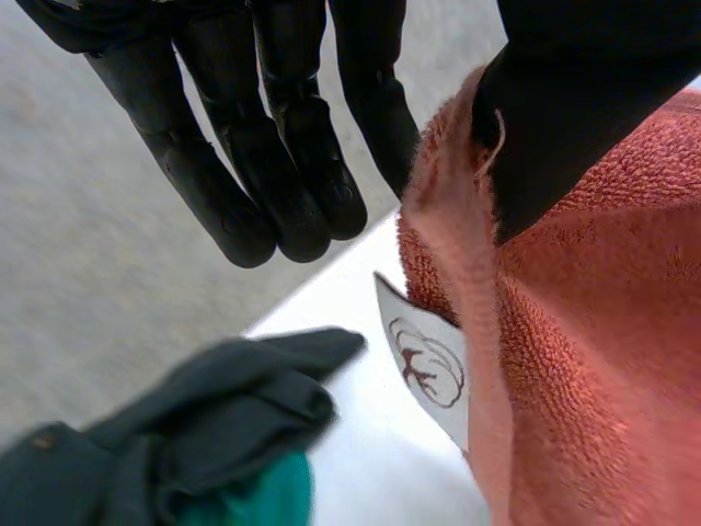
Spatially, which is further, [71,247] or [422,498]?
[71,247]

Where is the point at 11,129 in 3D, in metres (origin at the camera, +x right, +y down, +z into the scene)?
(-0.420, -0.169, 0.527)

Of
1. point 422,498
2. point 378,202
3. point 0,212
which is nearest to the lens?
point 422,498

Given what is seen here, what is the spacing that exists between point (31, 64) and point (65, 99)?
4.9 centimetres

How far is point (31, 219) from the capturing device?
0.546 m

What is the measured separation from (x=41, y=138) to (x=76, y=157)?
4.2cm

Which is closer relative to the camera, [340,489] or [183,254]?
[340,489]

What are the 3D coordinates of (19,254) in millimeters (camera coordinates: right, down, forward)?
(-426, -15, 546)

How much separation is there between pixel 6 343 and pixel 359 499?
0.512 m

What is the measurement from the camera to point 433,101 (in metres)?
0.788

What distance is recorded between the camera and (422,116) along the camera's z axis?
77.8cm

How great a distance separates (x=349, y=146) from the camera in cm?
71.8

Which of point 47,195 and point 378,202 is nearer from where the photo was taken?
point 47,195

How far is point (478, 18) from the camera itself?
0.816 meters

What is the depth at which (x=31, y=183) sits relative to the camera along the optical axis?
0.542m

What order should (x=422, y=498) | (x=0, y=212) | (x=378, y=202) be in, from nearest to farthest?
(x=422, y=498) < (x=0, y=212) < (x=378, y=202)

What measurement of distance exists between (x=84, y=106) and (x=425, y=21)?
0.568 m

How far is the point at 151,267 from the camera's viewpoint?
60.9 cm

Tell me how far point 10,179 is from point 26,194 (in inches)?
0.95

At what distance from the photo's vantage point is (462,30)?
0.802 m

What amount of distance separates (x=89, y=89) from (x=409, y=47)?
0.505 meters

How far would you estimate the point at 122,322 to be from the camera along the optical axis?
0.604m

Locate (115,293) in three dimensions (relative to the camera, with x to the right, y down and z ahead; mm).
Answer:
(-329, 37, 596)
